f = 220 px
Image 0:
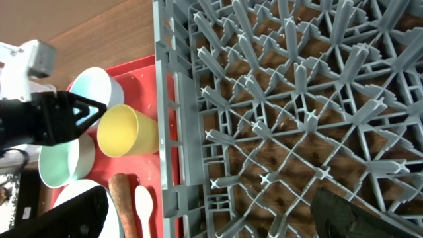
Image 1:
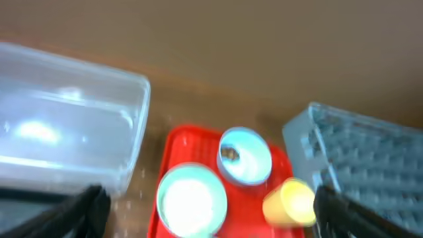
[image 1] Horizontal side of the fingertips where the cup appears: right
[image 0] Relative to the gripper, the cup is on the left.
